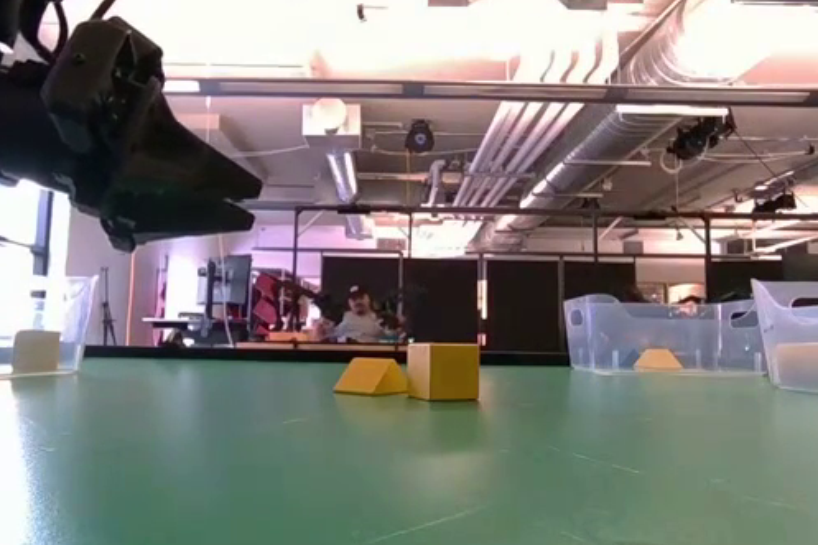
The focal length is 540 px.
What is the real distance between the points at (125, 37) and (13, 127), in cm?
9.3
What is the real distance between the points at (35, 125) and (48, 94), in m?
0.073
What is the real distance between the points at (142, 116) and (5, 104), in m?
0.078
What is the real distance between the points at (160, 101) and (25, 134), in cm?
7.3
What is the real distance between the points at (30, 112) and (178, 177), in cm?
8.4
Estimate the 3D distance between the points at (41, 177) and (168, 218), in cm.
7.4
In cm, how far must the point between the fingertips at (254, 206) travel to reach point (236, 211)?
2.6
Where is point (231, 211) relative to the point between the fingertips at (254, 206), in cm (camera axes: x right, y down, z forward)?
-2.0, 0.1, 1.9
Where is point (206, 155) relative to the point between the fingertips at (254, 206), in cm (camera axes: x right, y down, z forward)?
-1.7, -2.3, -3.9
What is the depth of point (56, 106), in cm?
22.8
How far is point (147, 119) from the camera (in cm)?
28.4
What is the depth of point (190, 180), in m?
0.295
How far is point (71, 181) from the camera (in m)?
0.294
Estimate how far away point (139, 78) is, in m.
0.338
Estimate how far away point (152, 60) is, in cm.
33.8
